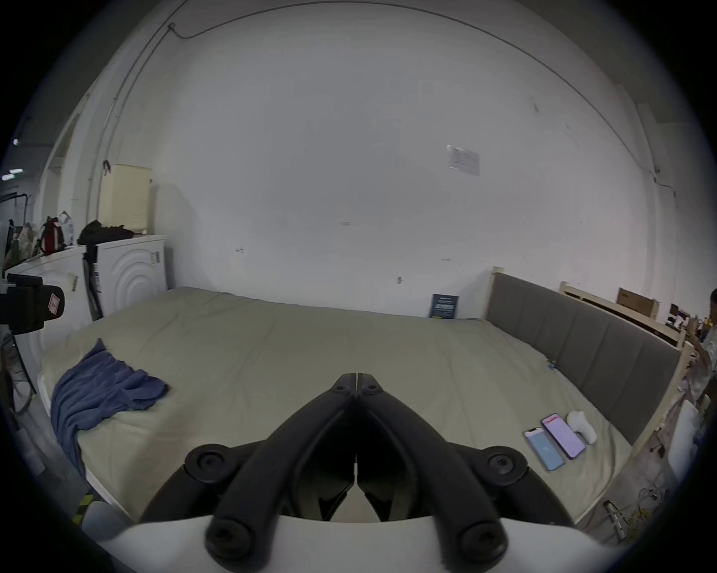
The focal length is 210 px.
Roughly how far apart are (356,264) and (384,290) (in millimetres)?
225

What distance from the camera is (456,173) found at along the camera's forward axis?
106.7 cm

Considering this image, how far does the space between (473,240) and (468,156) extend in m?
0.540

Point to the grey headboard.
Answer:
[589,340]

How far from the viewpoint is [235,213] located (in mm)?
1107

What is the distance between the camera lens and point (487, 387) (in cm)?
53.2

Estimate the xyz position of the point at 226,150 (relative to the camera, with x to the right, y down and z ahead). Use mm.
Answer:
(-856, -878, 1008)

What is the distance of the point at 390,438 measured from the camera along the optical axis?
62mm

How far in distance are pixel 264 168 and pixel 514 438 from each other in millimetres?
1594

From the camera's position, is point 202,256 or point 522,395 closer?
point 522,395

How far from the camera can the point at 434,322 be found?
1063 millimetres

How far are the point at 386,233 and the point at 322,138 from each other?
0.677 m

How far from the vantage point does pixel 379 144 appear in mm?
1034

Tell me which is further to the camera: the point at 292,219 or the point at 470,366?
the point at 292,219

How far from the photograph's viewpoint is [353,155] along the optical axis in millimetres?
1048

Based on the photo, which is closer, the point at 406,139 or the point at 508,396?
the point at 508,396

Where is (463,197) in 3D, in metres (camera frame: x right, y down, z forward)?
(0.625, -0.533, 1.101)

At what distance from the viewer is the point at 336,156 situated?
104.9cm
